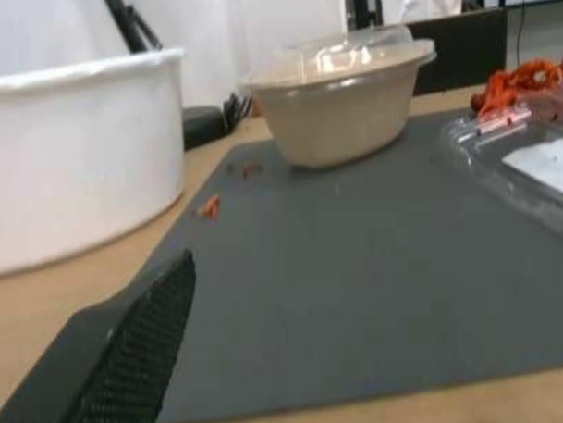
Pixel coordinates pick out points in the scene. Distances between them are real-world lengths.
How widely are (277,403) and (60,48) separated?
0.73 m

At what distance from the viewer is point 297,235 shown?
0.27 m

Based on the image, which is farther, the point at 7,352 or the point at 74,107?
the point at 74,107

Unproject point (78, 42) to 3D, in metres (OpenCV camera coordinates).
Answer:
(-0.313, -0.198, 0.747)

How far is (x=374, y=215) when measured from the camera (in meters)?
0.27

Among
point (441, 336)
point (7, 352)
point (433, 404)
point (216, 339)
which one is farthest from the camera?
point (7, 352)

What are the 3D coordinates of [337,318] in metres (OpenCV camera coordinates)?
(0.023, 0.032, 0.181)

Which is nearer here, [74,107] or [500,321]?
[500,321]

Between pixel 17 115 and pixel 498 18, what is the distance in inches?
22.81

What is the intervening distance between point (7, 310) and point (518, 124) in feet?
1.19

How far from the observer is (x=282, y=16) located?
2.238 feet

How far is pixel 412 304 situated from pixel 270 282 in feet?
0.24

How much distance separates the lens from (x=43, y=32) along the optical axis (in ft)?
2.45

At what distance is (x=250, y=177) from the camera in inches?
15.69

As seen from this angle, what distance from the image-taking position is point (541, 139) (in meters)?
0.31

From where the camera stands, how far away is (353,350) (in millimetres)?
162

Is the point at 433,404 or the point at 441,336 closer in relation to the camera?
the point at 433,404

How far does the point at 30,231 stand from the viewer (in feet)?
0.98

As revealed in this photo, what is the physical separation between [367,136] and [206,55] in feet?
1.43

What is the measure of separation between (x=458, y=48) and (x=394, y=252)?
46.8 cm

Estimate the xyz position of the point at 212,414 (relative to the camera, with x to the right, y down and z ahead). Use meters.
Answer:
(-0.022, 0.049, 0.151)

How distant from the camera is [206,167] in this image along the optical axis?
468mm

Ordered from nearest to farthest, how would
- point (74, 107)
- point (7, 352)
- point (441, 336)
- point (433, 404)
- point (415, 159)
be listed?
point (433, 404), point (441, 336), point (7, 352), point (74, 107), point (415, 159)
